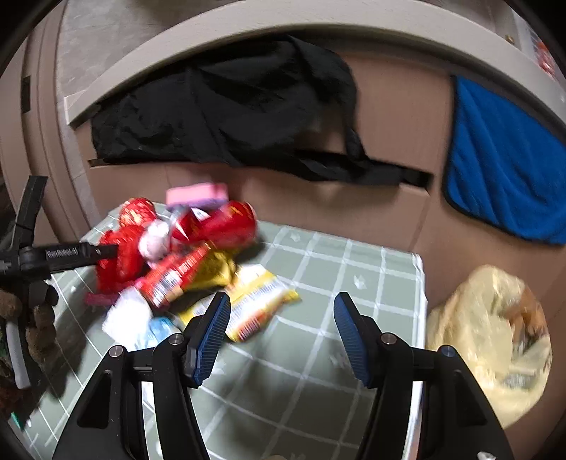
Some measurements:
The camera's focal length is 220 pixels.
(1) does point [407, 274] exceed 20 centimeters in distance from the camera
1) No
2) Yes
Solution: 2
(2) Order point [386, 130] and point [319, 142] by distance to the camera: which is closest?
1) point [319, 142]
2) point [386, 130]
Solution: 2
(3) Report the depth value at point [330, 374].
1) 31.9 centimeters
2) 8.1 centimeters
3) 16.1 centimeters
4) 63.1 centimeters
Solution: 3
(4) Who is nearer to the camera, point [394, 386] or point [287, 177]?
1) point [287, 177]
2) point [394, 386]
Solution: 2
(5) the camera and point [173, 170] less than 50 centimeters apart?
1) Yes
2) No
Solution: 1
